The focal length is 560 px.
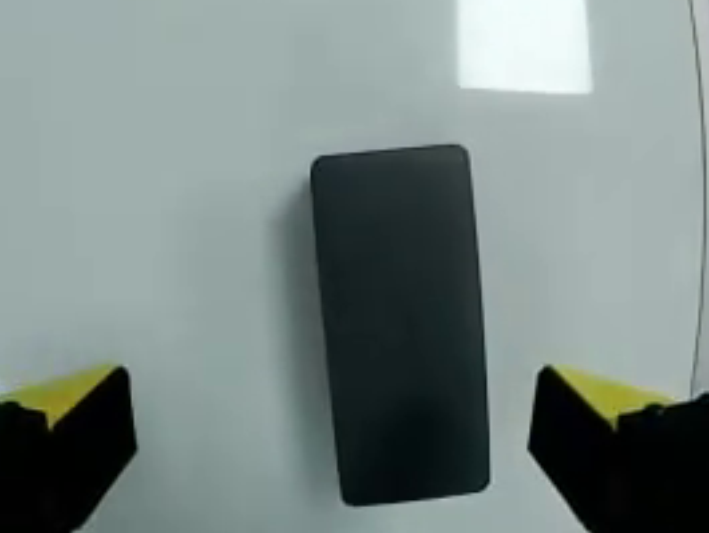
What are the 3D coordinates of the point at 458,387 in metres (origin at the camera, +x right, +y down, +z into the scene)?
(0.030, 0.036, 0.161)

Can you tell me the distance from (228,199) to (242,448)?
93mm

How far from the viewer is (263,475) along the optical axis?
0.204m

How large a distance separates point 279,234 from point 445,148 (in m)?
0.069

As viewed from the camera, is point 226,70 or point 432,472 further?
point 226,70

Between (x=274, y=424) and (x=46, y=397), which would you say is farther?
(x=274, y=424)

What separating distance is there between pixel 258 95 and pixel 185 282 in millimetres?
72

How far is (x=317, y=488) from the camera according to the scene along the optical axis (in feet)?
0.674

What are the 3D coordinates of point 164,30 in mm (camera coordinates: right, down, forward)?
(-71, -87, 189)

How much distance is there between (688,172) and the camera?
201 millimetres

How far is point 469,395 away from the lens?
16.1 centimetres

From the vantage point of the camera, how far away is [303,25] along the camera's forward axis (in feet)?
0.625

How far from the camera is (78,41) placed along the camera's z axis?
0.188m

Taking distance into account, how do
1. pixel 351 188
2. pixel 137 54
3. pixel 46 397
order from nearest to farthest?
pixel 46 397, pixel 351 188, pixel 137 54

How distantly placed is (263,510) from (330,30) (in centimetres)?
18.4

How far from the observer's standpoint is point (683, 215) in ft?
0.663

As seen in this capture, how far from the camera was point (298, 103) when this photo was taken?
0.193 meters

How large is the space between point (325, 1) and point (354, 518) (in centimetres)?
19.7

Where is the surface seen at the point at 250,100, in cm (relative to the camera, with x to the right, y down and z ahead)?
(-3.7, -5.9, 19.2)

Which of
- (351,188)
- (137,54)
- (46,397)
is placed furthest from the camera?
(137,54)

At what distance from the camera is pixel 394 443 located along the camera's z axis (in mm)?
162

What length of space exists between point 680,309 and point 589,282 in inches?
1.85
